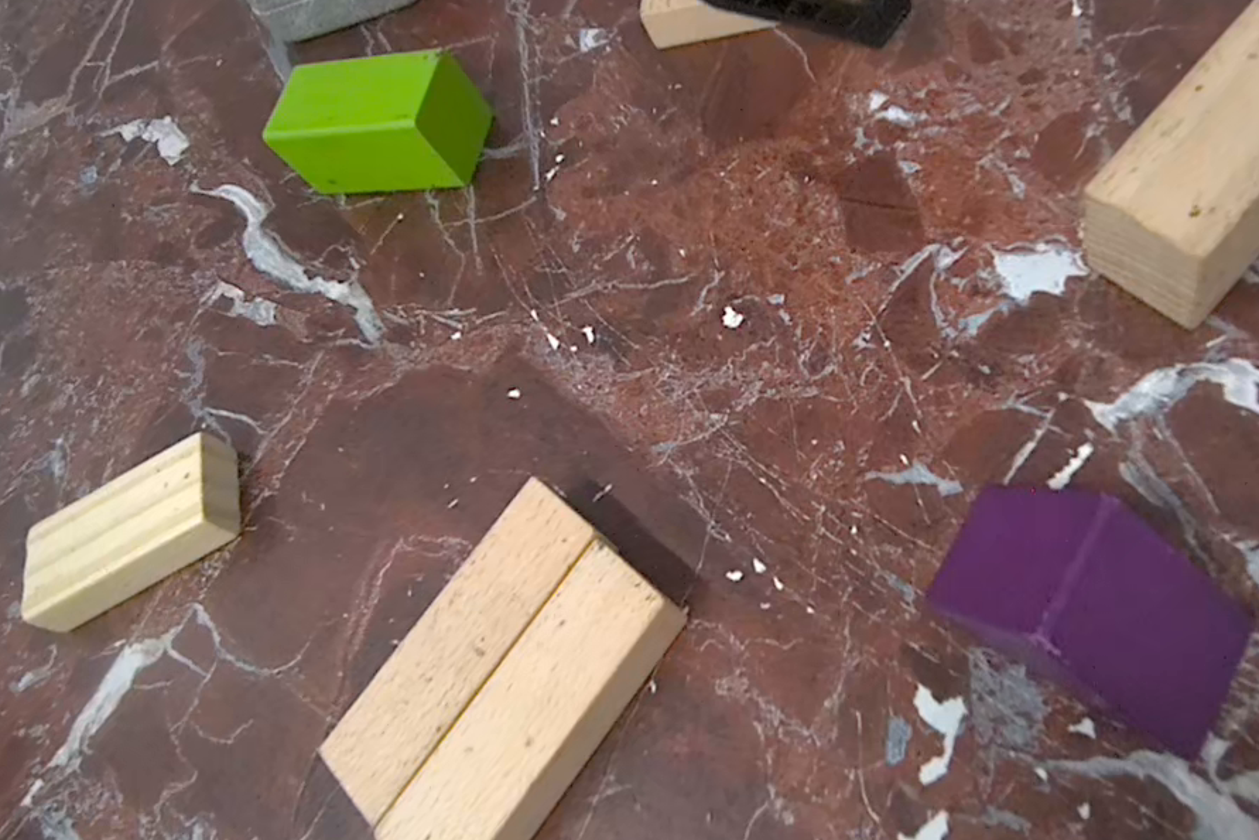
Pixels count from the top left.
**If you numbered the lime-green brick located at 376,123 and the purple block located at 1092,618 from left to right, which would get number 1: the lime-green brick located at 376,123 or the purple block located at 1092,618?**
the lime-green brick

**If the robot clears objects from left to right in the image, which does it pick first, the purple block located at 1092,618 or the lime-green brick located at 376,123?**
the lime-green brick

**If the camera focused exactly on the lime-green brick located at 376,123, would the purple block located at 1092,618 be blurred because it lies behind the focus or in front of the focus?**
in front of the focus

